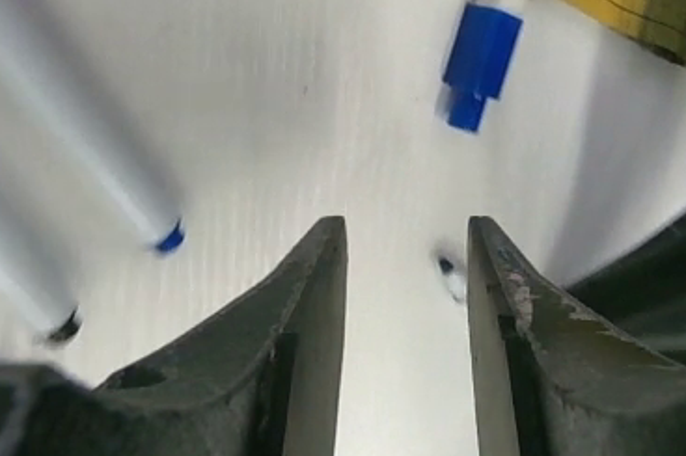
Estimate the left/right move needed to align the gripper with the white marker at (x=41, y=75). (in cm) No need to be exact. 6 cm to the left
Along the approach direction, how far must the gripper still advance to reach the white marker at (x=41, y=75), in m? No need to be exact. 0.01 m
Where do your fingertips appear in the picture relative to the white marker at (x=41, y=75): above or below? below
